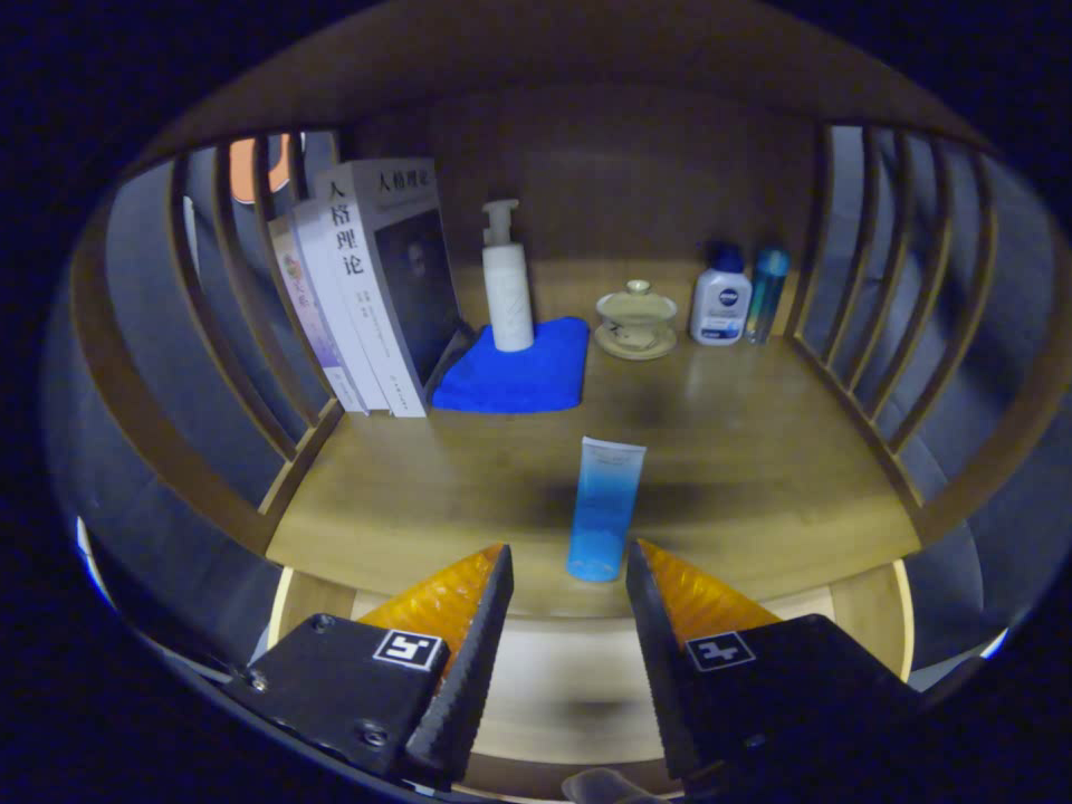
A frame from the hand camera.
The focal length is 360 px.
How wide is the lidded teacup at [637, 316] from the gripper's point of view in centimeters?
7.3
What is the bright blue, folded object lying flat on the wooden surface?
It is a folded blue cloth or towel.
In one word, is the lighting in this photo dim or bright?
Dim
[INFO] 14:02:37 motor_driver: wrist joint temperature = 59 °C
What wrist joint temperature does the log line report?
The log line reports a wrist joint temperature of 59 °C.
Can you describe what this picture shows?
A two-jawed gripper reaches toward a wooden shelf holding books, a folded cloth, a lidded cup, some bottles and a blue tube.
